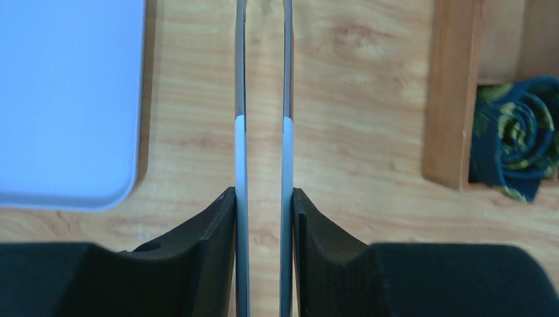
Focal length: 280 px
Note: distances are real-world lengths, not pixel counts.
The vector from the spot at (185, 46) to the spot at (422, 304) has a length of 24 cm.
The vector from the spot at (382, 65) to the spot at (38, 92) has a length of 29 cm.
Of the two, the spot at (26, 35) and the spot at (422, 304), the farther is the spot at (26, 35).
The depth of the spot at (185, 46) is 23 cm.
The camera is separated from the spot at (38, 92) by 22 cm.
